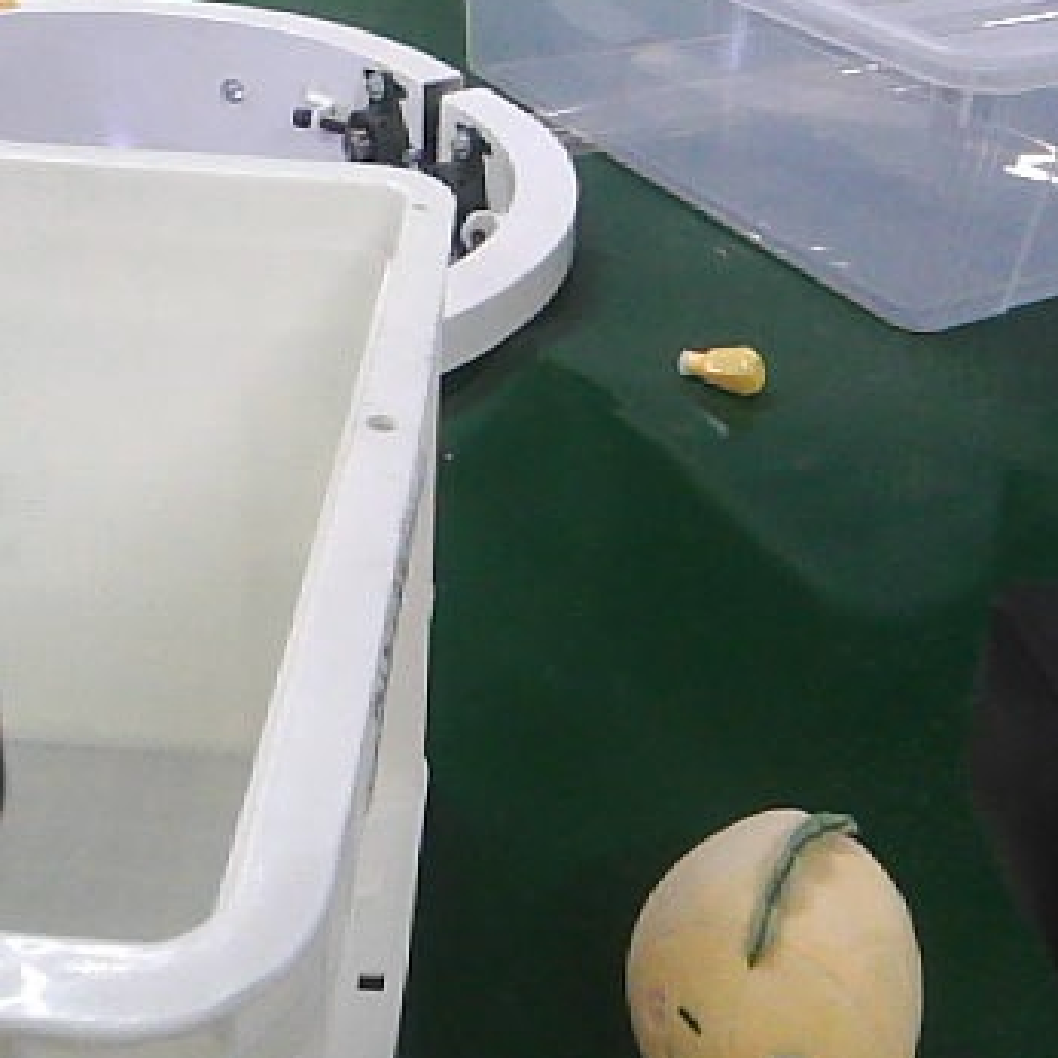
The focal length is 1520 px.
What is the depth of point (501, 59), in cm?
117.3
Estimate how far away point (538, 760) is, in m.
0.537
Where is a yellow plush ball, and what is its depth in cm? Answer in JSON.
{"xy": [779, 952], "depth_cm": 38.6}
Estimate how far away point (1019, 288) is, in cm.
87.8
